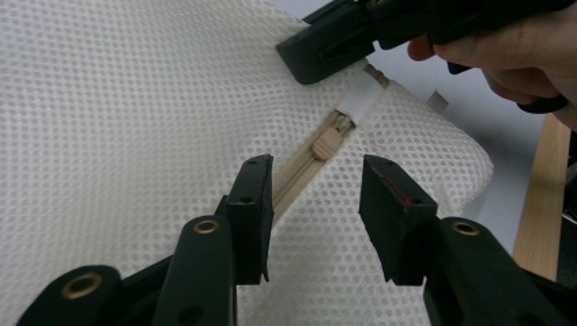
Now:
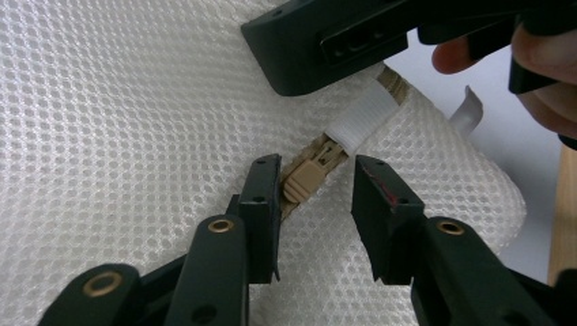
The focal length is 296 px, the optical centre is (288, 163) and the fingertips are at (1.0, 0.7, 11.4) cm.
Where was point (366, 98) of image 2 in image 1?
[361, 82]
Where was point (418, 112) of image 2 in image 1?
[400, 94]
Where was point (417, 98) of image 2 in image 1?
[396, 85]
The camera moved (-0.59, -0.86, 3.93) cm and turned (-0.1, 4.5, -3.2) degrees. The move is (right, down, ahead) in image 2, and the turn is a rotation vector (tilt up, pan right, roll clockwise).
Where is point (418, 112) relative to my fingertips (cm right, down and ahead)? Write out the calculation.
Same point in image 1: (400, 94)
Lens distortion: small
Corrected for the turn = (400, 94) rotated by (0.1, -4.5, 3.2) degrees = (378, 101)
Parallax in x = 378 − 418 = -40 px
Pixels from centre = 378 − 288 = 90 px
Depth = (focal length × move right − pixels from centre × move ahead) / parallax = (296 × (-0.59) − 90 × 3.93) / (-40) = (-174.64 − 353.7) / (-40) = -528.34 / (-40) = 13.2 cm
Right of the camera = (x − centre x) × depth / focal length = (418 − 288) × 13.2 / 296 = 5.8 cm
Down from the camera = (y − centre y) × depth / focal length = (112 − 163) × 13.2 / 296 = -2.3 cm
From the fingertips = (right, down, depth) − fingertips = (5.8, -2.3, 13.2) − (1.0, 0.7, 11.4) = (4.8, -3.0, 1.8) cm
Between the fingers? no
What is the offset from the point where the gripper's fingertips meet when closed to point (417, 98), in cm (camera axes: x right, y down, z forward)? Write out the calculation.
Same point in image 1: (396, 85)
Lens distortion: small
Corrected for the turn = (396, 85) rotated by (0.1, -4.5, 3.2) degrees = (374, 92)
Parallax in x = 374 − 417 = -43 px
Pixels from centre = 374 − 288 = 86 px
Depth = (focal length × move right − pixels from centre × move ahead) / parallax = (296 × (-0.59) − 86 × 3.93) / (-43) = (-174.64 − 337.98) / (-43) = -512.62 / (-43) = 11.9 cm
Right of the camera = (x − centre x) × depth / focal length = (417 − 288) × 11.9 / 296 = 5.2 cm
Down from the camera = (y − centre y) × depth / focal length = (98 − 163) × 11.9 / 296 = -2.6 cm
From the fingertips = (right, down, depth) − fingertips = (5.2, -2.6, 11.9) − (1.0, 0.7, 11.4) = (4.2, -3.3, 0.5) cm
Between the fingers? no
